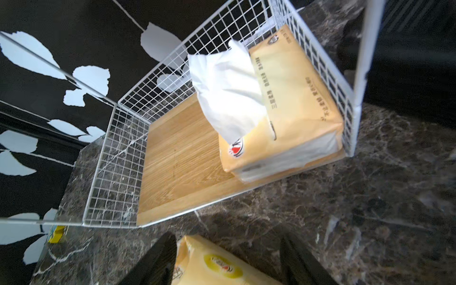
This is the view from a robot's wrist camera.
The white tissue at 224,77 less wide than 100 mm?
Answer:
Yep
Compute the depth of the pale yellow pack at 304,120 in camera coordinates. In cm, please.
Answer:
11.1 cm
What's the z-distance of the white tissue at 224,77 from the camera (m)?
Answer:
0.160 m
